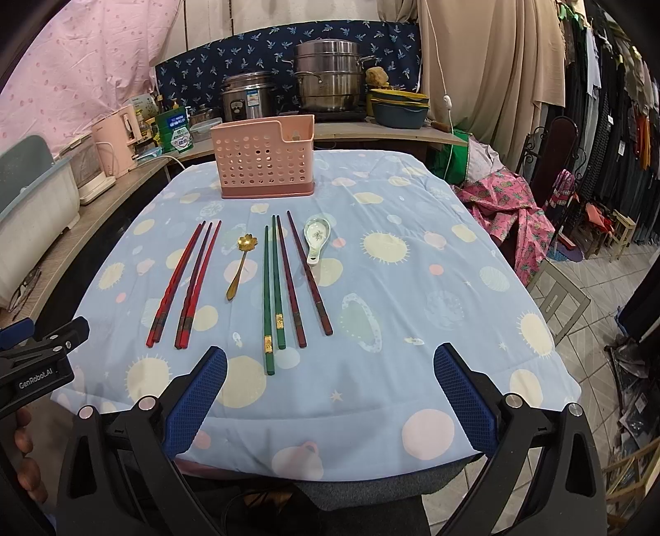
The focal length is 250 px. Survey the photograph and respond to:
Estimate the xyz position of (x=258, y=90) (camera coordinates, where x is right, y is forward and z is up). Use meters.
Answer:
(-0.313, 0.840, 0.792)

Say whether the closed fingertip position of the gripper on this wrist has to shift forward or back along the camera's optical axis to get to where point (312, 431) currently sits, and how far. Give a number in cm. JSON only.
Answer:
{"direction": "forward", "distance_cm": 5.2}

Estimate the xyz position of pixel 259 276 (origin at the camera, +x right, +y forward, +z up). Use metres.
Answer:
(-0.089, 0.307, 0.000)

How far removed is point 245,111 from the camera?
0.880 m

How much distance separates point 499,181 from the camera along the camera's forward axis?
2.698ft

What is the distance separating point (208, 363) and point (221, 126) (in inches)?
18.42

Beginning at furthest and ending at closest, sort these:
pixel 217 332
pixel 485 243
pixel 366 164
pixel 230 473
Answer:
pixel 366 164
pixel 485 243
pixel 217 332
pixel 230 473

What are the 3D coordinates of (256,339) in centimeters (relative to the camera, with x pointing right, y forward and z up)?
(-7.5, 24.3, -6.2)

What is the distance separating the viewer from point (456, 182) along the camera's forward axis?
0.935 m

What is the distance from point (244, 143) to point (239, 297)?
0.278 metres

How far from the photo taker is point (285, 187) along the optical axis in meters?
0.448

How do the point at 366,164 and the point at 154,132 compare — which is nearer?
the point at 366,164

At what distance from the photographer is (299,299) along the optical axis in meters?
0.281

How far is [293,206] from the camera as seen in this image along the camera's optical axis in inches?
16.55

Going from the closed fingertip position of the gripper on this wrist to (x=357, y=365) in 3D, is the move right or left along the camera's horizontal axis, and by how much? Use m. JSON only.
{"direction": "right", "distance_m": 0.022}

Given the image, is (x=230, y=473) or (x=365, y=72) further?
(x=365, y=72)

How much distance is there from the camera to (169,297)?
10.95 inches

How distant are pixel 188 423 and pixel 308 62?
1089mm

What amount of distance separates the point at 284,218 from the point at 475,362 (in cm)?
33.7

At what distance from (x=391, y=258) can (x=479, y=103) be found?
1315mm

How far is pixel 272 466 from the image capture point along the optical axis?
0.159 m

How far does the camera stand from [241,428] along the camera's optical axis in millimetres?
179

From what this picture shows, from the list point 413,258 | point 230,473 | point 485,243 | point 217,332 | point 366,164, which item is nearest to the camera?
point 230,473

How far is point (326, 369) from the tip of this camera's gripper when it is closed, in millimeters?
104

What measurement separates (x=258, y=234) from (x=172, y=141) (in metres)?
0.727

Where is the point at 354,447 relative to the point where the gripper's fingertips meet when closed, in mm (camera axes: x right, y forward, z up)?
(17, 42, -100)

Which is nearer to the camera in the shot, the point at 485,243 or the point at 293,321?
the point at 293,321
